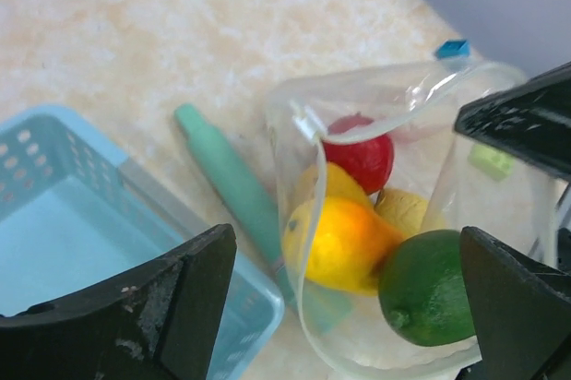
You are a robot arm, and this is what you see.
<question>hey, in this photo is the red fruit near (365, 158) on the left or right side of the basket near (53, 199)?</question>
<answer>Right.</answer>
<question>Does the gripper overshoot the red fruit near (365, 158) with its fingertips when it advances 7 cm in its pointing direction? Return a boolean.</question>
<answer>False</answer>
